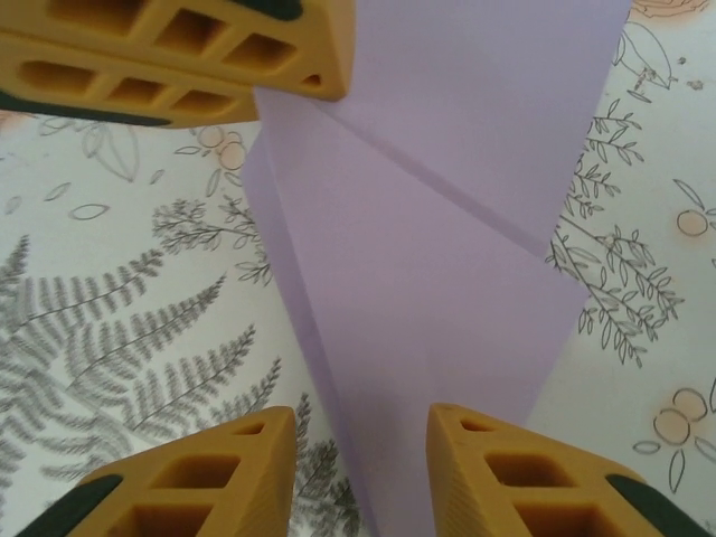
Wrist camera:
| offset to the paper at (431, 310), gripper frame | right 2.0 cm, up 0.5 cm and forward 3.9 cm |
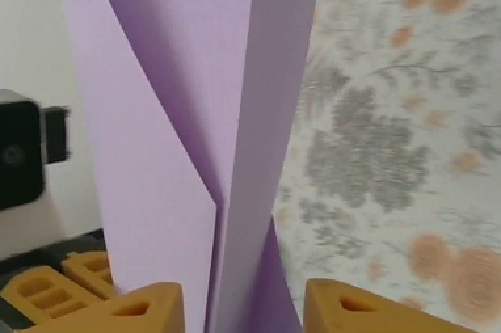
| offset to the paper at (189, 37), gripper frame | left 1.2 cm, up 3.7 cm and forward 4.3 cm |
